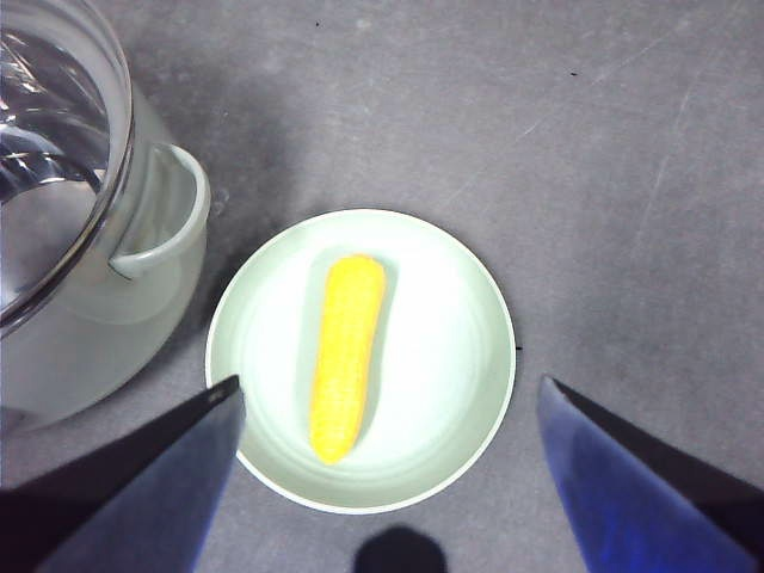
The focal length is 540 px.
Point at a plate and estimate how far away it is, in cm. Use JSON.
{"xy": [460, 359], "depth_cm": 37.3}
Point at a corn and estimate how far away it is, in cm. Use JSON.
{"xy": [347, 351], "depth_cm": 33.9}
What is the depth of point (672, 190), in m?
0.426
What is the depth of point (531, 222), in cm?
41.6
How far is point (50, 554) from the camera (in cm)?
6.5
